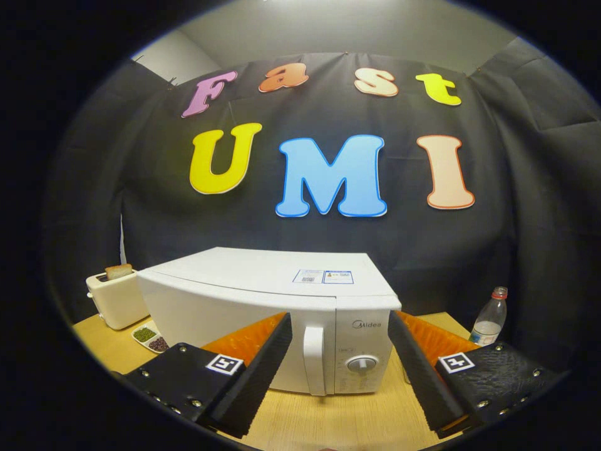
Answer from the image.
Compare the depth of the surface at x=439, y=245 and the surface at x=221, y=329. Which is farther? Tell me briefly.
The surface at x=439, y=245 is more distant.
depth from camera for the surface at x=475, y=108
(in m) Tell me briefly.
The camera is 0.48 m from the surface at x=475, y=108.
Can you tell me whether the surface at x=205, y=142 or the surface at x=422, y=316 is closer to the camera? Tell me briefly.
The surface at x=422, y=316.
